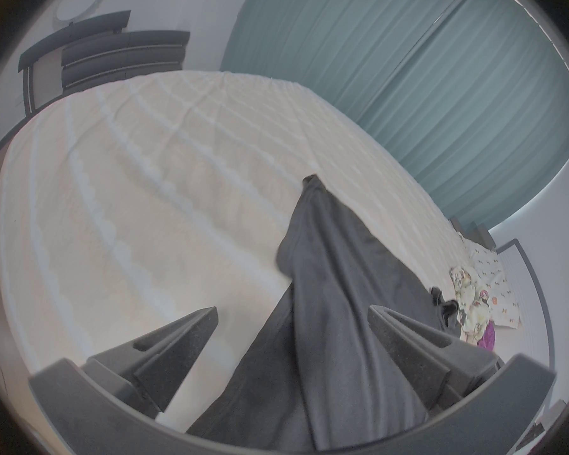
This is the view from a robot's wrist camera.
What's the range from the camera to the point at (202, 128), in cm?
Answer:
22.9 centimetres
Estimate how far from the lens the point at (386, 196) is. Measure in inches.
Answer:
16.1 inches
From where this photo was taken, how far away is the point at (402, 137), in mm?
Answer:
1039 millimetres
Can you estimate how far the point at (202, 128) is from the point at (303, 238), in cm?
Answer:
23.8 centimetres
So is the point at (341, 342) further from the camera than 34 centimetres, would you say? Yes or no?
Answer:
no
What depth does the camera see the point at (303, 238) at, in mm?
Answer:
190 millimetres
